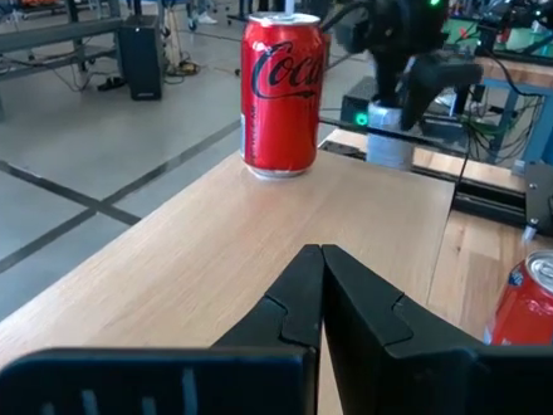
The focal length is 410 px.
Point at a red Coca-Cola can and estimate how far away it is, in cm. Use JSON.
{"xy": [284, 50], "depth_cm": 25.8}
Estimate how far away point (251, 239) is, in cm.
27.8
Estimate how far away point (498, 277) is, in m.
0.474
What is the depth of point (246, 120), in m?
0.290
